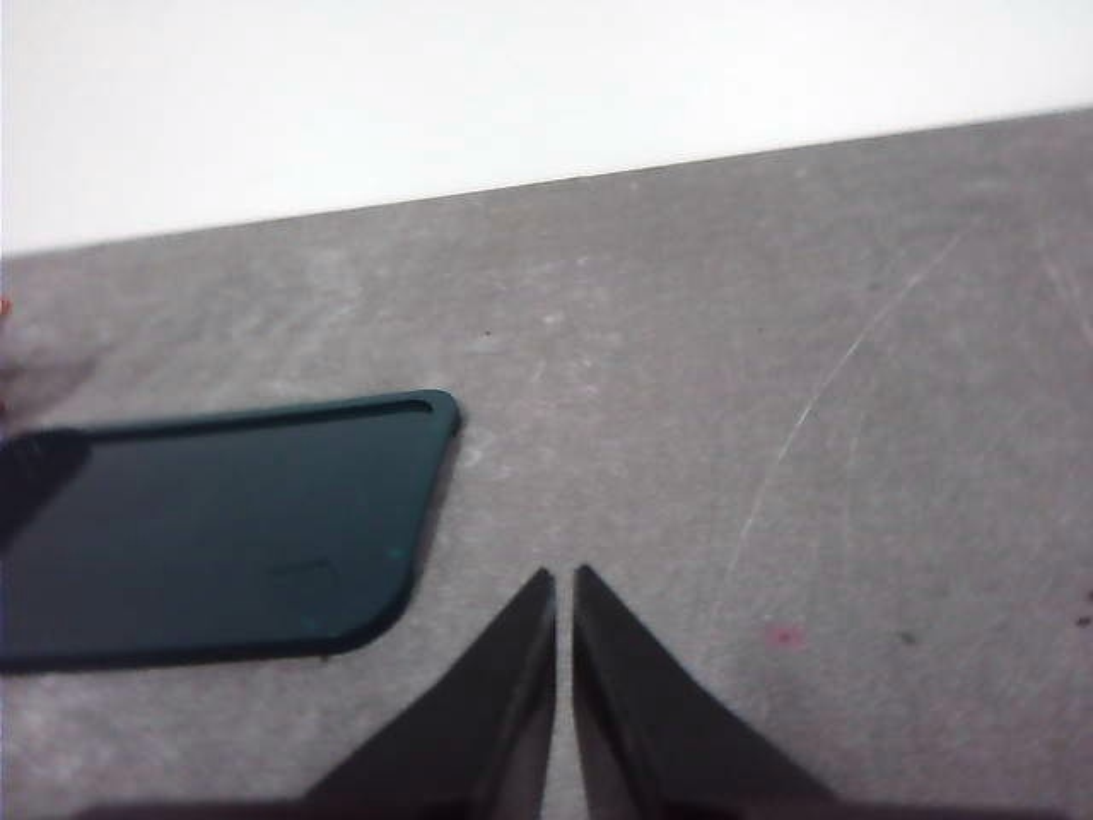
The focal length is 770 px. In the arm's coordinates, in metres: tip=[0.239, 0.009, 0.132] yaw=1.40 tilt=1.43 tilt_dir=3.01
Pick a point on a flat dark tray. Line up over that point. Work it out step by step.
Flat dark tray: pixel (222, 530)
Where the gripper would land: below the picture
Error right in the picture ≈ -0.176 m
Error up in the picture ≈ 0.179 m
Picture right, in the arm's axes = (cos(yaw), sin(yaw)) = (cos(1.40), sin(1.40)) = (0.170, 0.985)
Picture up, in the arm's axes = (-sin(yaw), cos(yaw)) = (-0.985, 0.170)
Move = error right × picture right + error up × picture up = -0.176 × (0.170, 0.985) + 0.179 × (-0.985, 0.170) = (-0.206, -0.143) m
Target = tip + move = (0.239, 0.009) + (-0.206, -0.143) = (0.033, -0.134) m
Distance to move = √((-0.206)² + (-0.143)²) = 0.251 m
Lined up before the move (within 0.02 m)? 0.251 ≥ 0.02, so no
